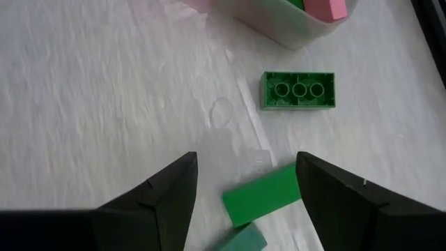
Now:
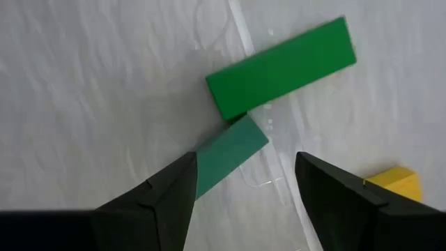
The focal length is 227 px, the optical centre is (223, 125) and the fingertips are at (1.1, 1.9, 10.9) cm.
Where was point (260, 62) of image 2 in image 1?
[257, 185]
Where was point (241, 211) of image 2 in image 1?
out of view
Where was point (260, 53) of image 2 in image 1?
[256, 180]
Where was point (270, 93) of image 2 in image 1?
[266, 208]
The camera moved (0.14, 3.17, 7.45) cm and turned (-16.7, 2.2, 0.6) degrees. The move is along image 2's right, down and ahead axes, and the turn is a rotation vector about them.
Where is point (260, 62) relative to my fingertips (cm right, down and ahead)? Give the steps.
In image 1: (257, 185)
Lens distortion: small
Without the rotation = (257, 185) rotated by (16.7, -2.2, -0.6) degrees = (247, 117)
Disparity in y = 117 − 62 = 55 px
Pixels from centre = 117 − 125 = -8 px
Depth = (focal length × move down − pixels from centre × move ahead) / disparity = (227 × 3.17 − (-8) × 7.45) / 55 = (719.59 − (-59.6)) / 55 = 779.19 / 55 = 14.2 cm
Right of the camera = (x − centre x) × depth / focal length = (260 − 223) × 14.2 / 227 = 2.3 cm
Down from the camera = (y − centre y) × depth / focal length = (62 − 125) × 14.2 / 227 = -3.9 cm
Offset = (right, down, depth) − fingertips = (2.3, -3.9, 14.2) − (1.1, 1.9, 10.9) = (1.2, -5.8, 3.3) cm
Between the fingers? no
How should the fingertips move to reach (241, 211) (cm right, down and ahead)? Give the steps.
In image 1: out of view, so can't triangulate
Depth by eye ≈ 17.3 cm
Right of the camera = (x − centre x) × depth / focal length = (241 − 223) × 17.3 / 227 = 1.4 cm
Down from the camera = (y − centre y) × depth / focal length = (211 − 125) × 17.3 / 227 = 6.6 cm
Offset = (right, down, depth) − fingertips = (1.4, 6.6, 17.3) − (1.1, 1.9, 10.9) = (0.3, 4.7, 6.4) cm
Between the fingers? no
